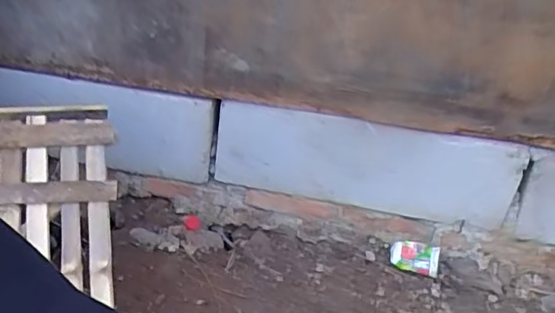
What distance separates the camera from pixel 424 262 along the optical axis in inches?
42.94

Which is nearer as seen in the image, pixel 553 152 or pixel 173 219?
pixel 553 152

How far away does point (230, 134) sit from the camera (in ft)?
3.63

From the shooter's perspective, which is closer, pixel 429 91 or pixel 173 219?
pixel 429 91

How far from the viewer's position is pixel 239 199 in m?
1.19

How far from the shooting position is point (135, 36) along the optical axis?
1000mm

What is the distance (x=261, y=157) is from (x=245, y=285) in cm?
26.3

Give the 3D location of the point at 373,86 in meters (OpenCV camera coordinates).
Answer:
(0.185, -0.136, 1.044)

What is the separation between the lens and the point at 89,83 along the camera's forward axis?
1.07m

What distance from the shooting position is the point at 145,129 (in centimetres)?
111.9

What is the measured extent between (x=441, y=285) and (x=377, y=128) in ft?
1.13

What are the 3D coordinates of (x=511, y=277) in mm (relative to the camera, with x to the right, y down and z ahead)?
(484, 251, 1114)

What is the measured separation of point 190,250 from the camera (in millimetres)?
1118

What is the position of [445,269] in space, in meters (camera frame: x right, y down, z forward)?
(0.351, 0.235, 1.123)

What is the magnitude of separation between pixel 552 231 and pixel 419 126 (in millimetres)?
365

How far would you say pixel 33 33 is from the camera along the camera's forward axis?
1.02 metres

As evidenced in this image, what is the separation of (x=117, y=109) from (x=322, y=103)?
16.43 inches

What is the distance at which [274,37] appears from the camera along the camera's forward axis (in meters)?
0.98

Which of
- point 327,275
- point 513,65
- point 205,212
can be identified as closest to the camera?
point 513,65

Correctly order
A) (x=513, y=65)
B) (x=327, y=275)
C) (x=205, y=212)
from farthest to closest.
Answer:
(x=205, y=212) → (x=327, y=275) → (x=513, y=65)

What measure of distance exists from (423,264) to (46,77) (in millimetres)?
840

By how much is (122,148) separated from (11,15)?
0.33 metres
